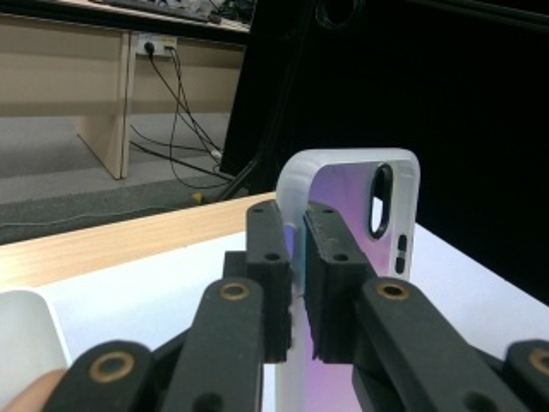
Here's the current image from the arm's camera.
depth from camera for point (x=191, y=151) -> approximately 215.4 centimetres
depth from camera for point (x=518, y=213) -> approximately 102.1 centimetres
depth from camera for point (x=469, y=187) -> approximately 110.1 centimetres
depth from camera for point (x=241, y=42) -> approximately 138.0 centimetres
